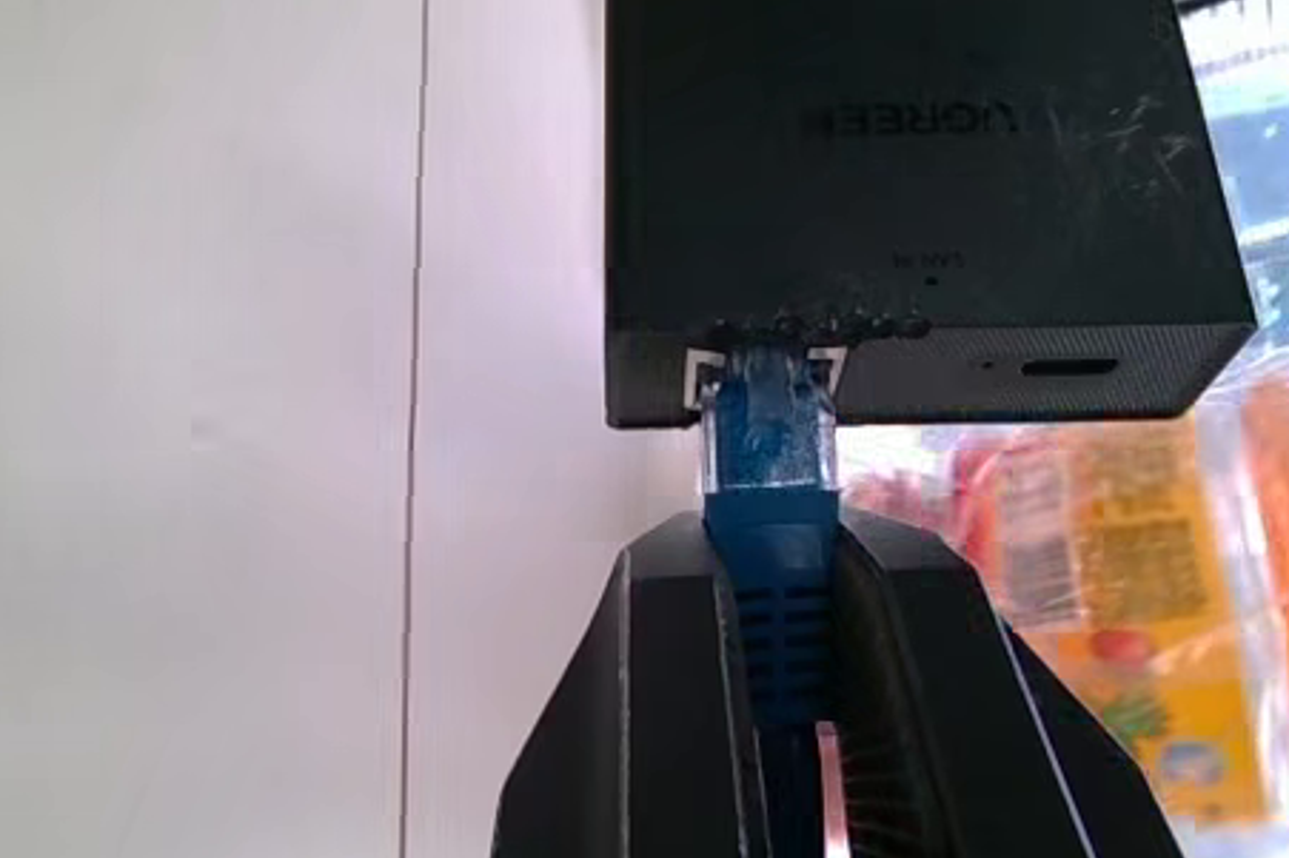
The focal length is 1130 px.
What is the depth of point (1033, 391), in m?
0.101
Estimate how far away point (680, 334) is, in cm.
9.1
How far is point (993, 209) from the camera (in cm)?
9.4
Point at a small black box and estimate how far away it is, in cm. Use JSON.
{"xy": [922, 161], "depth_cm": 9.5}
